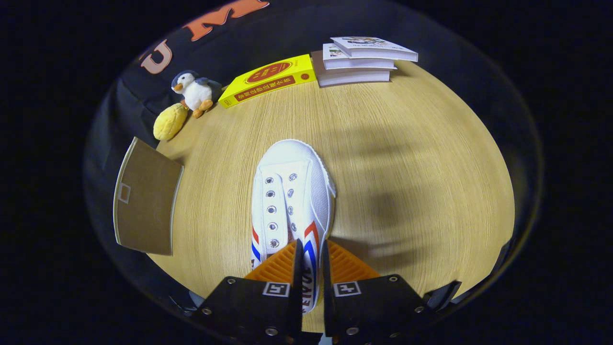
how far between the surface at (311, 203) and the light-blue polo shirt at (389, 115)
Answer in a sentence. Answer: The camera can't see the light-blue polo shirt from here.
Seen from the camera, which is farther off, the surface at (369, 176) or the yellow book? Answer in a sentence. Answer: Between the surface at (369, 176) and the yellow book, the one lying at greater depth is the yellow book.
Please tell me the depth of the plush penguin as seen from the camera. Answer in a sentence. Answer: From the lens, the plush penguin is about 325 mm away.
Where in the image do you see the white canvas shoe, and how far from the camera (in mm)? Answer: (291, 201), 148 mm
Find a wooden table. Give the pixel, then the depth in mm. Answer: (407, 157), 172 mm
